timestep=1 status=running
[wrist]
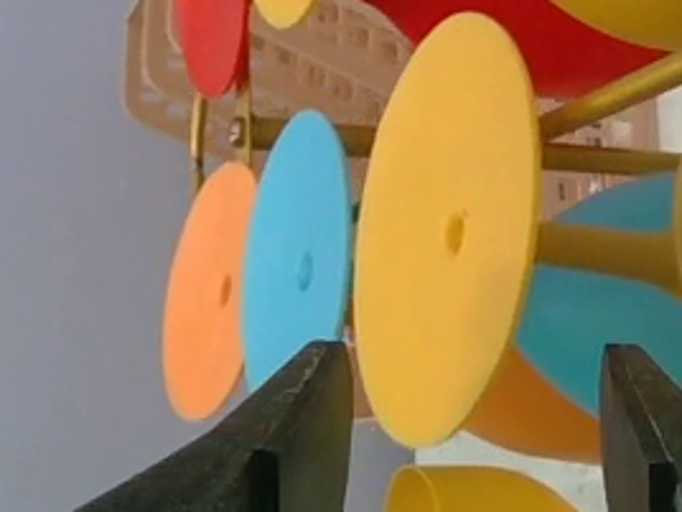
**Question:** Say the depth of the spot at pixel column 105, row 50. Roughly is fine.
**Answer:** 1.01 metres

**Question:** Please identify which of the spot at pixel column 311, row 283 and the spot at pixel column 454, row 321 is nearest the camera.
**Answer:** the spot at pixel column 454, row 321

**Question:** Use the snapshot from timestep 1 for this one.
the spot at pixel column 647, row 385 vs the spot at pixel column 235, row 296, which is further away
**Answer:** the spot at pixel column 235, row 296

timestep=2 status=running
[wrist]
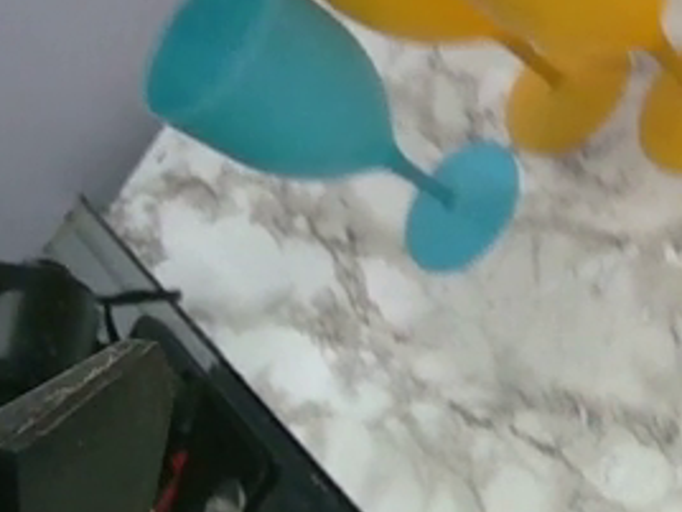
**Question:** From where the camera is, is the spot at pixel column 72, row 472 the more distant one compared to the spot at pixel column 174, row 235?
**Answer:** no

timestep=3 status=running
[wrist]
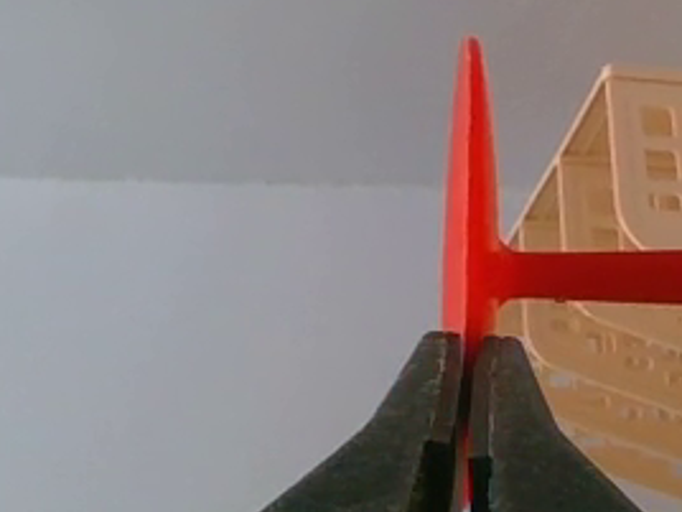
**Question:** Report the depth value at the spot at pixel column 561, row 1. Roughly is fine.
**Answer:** 0.63 metres

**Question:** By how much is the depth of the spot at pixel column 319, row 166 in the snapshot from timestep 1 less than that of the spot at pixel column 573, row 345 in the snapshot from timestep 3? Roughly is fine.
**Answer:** 0.32 metres

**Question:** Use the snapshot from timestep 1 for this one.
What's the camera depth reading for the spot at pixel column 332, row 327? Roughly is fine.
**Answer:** 0.24 metres

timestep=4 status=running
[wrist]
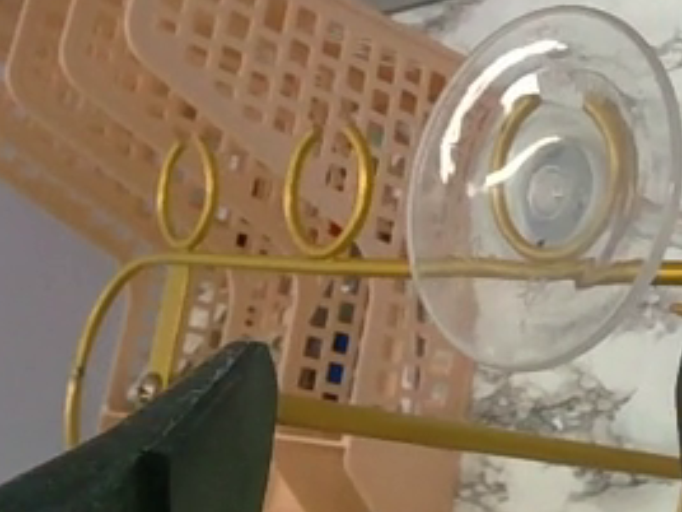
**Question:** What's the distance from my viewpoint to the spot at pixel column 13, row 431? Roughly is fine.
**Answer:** 0.98 metres

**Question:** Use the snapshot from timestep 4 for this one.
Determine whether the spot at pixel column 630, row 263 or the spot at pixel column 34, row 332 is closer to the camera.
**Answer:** the spot at pixel column 630, row 263

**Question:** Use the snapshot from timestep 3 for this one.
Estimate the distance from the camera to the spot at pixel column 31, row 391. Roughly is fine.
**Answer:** 0.82 metres

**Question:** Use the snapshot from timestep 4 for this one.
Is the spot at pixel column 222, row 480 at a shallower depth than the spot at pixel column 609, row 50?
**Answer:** yes

